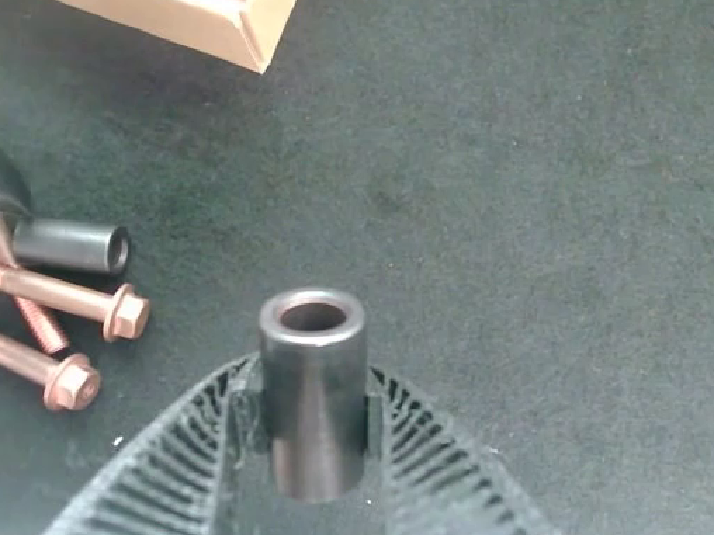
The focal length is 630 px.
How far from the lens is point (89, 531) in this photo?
0.083 meters

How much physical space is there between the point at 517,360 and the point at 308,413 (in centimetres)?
12.2

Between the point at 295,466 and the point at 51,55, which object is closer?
the point at 295,466

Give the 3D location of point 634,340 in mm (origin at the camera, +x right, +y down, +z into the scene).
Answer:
(95, 25, 219)

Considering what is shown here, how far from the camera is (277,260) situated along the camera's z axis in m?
0.229

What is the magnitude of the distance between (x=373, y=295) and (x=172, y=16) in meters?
0.117

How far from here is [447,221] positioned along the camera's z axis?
0.228 metres

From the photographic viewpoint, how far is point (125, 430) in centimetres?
22.2

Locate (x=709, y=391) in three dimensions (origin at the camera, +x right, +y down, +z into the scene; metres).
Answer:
(0.119, 0.042, 0.216)

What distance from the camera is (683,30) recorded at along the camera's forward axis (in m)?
0.234

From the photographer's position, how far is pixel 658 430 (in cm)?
21.5

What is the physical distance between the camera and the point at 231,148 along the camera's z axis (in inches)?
9.26

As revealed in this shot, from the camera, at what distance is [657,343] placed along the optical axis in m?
0.219

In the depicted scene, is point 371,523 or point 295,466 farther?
point 371,523

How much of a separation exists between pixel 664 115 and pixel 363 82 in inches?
4.26

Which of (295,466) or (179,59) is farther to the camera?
(179,59)

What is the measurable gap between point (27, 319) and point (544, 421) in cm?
18.4

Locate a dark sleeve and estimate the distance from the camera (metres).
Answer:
(309, 371), 0.113 metres
